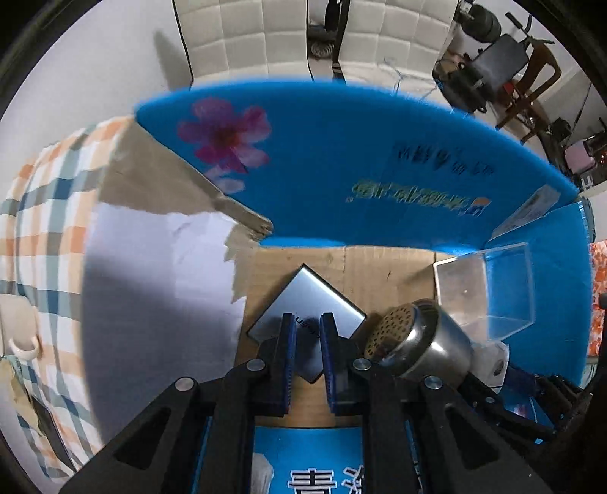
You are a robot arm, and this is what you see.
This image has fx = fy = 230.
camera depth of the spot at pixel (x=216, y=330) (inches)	6
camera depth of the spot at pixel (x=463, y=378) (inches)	4
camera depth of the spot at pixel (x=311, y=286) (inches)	6
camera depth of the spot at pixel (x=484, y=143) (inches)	3
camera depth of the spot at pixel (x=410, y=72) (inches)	24
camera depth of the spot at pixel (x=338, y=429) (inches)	6
